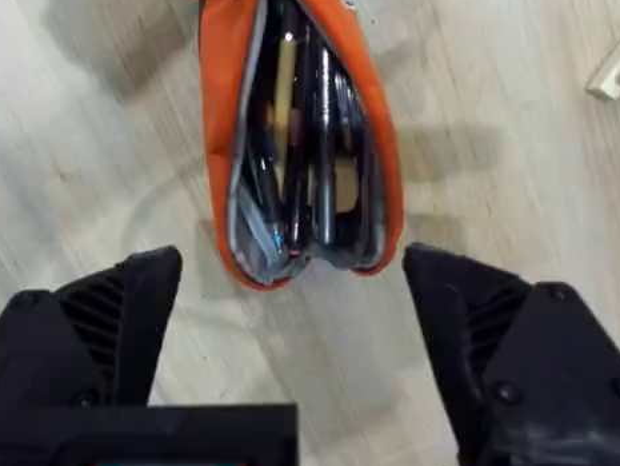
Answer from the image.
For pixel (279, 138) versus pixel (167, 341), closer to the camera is pixel (279, 138).
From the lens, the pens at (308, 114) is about 29.2cm away.
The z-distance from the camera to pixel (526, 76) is 33.0cm.
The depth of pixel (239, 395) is 38.0cm.
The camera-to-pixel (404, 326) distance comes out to 37.0cm.
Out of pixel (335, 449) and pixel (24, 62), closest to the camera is pixel (24, 62).
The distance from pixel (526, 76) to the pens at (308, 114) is 15.3cm.
